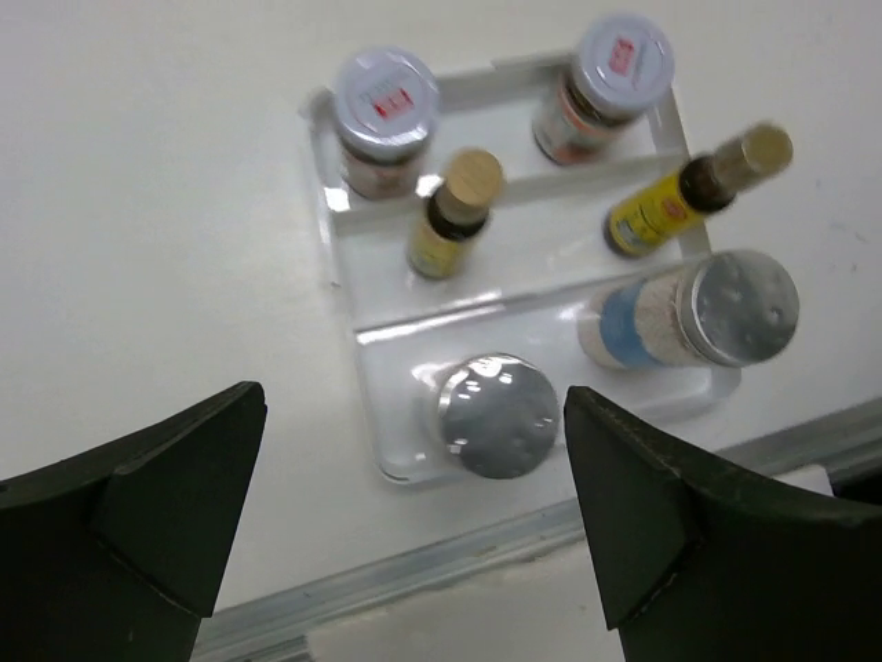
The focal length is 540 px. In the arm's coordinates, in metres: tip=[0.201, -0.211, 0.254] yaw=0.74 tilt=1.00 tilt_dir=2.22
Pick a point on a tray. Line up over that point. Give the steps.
Tray: pixel (540, 261)
Where the gripper would land: (379, 395)
Offset right in the image ≈ 0.120 m
Offset up in the image ≈ 0.100 m
Image right, in the arm's axes = (cos(yaw), sin(yaw)) = (cos(0.74), sin(0.74)) = (0.738, 0.674)
Image up, in the arm's axes = (-sin(yaw), cos(yaw)) = (-0.674, 0.738)
Move = offset right × image right + offset up × image up = 0.120 × (0.738, 0.674) + 0.100 × (-0.674, 0.738) = (0.021, 0.155) m
Target = tip + move = (0.201, -0.211) + (0.021, 0.155) = (0.222, -0.056) m
Length of the move = √(0.021² + 0.155²) = 0.156 m
Lined up before moving (within 0.02 m)? 0.156 ≥ 0.02, so no
